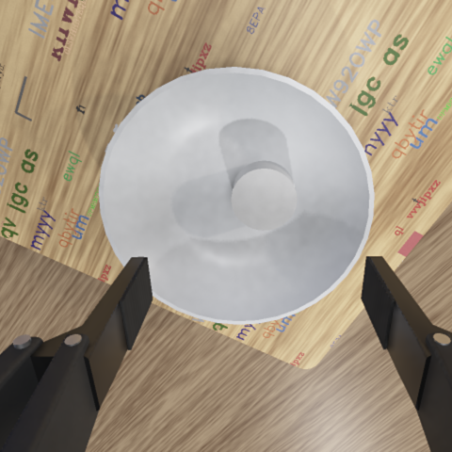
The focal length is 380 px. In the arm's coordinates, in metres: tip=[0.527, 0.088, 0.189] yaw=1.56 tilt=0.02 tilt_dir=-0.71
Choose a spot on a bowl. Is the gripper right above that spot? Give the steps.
Bowl: pixel (194, 178)
Going straight down, the gripper lands at: (258, 202)
Error right in the image ≈ -0.045 m
Error up in the image ≈ 0.011 m
Image right, in the arm's axes = (cos(yaw), sin(yaw)) = (cos(1.56), sin(1.56)) = (0.011, 1.000)
Image up, in the arm's axes = (-sin(yaw), cos(yaw)) = (-1.000, 0.011)
Move = error right × image right + error up × image up = -0.045 × (0.011, 1.000) + 0.011 × (-1.000, 0.011) = (-0.011, -0.045) m
Goal = tip + move = (0.527, 0.088) + (-0.011, -0.045) = (0.516, 0.043) m
Length of the move = √((-0.011)² + (-0.045)²) = 0.046 m
Lined up (within 0.02 m)? 0.046 ≥ 0.02, so no
